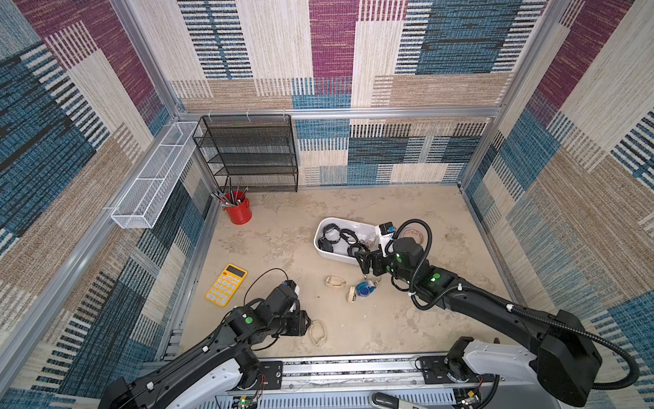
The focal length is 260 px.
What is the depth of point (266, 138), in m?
1.068
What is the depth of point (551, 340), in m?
0.419
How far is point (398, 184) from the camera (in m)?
1.278
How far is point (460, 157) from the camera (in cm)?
115.5
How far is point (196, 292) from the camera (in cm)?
92.6
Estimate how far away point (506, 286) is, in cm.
97.0
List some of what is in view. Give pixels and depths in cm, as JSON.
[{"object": "black rugged watch thin strap", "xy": [331, 232], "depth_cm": 106.8}, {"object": "black chunky digital watch", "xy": [324, 244], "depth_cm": 96.2}, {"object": "red pen cup", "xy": [241, 214], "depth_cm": 110.3}, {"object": "white wire mesh basket", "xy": [180, 142], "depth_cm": 91.6}, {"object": "blue transparent watch", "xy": [364, 288], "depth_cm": 85.4}, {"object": "yellow calculator", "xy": [227, 286], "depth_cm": 91.5}]
